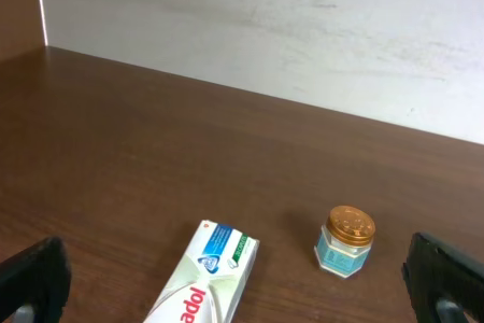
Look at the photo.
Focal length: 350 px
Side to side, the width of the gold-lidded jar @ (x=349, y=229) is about 4.1 cm.
